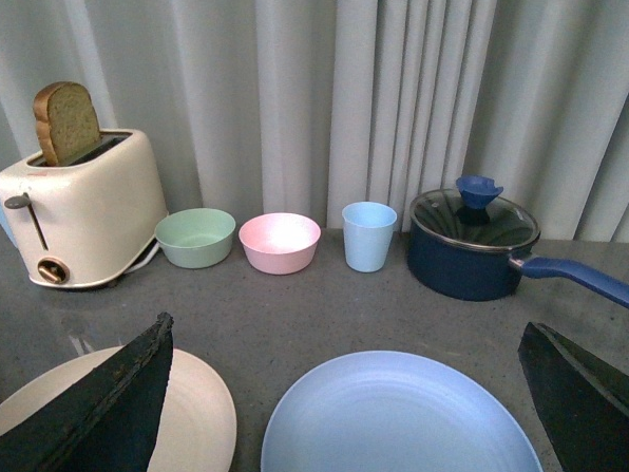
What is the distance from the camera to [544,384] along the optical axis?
0.09 metres

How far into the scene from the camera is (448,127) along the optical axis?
24.19 inches

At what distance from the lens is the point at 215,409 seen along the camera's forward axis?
0.38 meters

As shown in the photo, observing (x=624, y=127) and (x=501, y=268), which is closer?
(x=501, y=268)

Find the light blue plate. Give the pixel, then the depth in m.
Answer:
(403, 425), 0.384 m

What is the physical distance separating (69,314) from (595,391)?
0.57 m

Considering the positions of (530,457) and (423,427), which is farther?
(423,427)

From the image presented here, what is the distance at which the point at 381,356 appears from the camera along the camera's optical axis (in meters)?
0.43

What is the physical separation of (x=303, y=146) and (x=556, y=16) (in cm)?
37.1

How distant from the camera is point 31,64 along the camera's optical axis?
2.020 feet

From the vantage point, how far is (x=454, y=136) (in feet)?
2.06

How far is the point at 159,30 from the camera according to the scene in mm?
592

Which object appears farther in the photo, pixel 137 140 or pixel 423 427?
pixel 137 140

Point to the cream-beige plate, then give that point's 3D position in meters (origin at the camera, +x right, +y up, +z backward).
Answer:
(197, 403), at (-0.109, -0.156, -0.386)

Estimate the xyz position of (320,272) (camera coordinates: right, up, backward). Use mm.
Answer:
(8, -53, -599)

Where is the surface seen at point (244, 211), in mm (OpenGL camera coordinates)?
(-123, 42, -736)

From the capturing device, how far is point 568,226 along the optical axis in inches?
26.94

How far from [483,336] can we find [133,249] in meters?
0.47

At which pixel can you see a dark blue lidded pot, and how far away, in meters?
[472, 240], 0.518 meters

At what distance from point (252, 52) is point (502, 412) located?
0.54m
